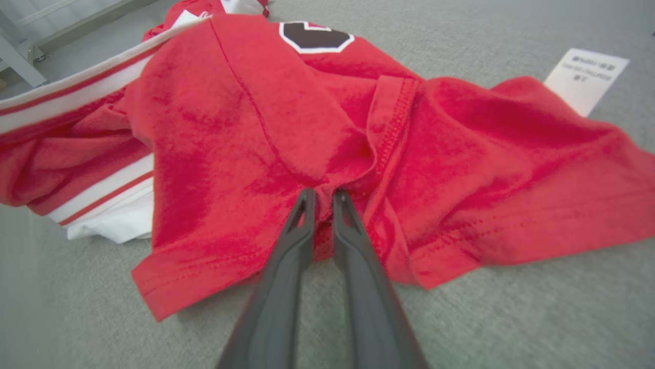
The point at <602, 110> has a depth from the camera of 12 centimetres.
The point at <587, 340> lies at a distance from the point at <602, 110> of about 11 centimetres.
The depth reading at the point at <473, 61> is 16 centimetres.
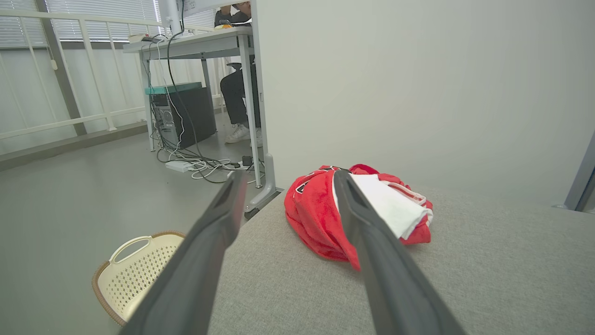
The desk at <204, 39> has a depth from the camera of 111 centimetres.
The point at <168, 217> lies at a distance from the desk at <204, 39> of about 88 centimetres.
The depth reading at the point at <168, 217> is 109 centimetres.
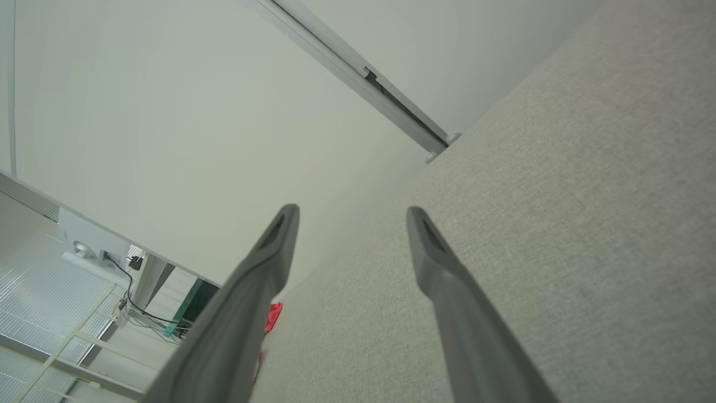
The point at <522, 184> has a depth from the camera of 23 centimetres.
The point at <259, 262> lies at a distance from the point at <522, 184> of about 23 centimetres.
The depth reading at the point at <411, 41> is 55 centimetres.
